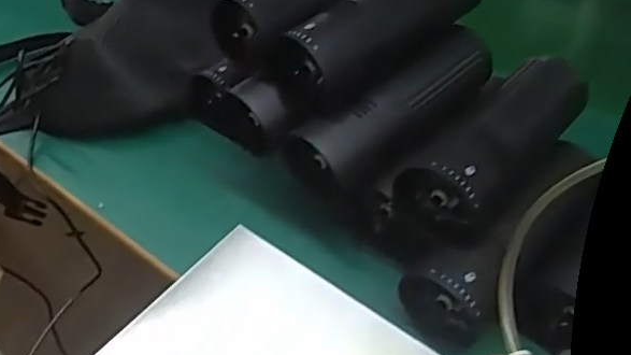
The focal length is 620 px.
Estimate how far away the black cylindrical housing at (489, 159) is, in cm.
41.4
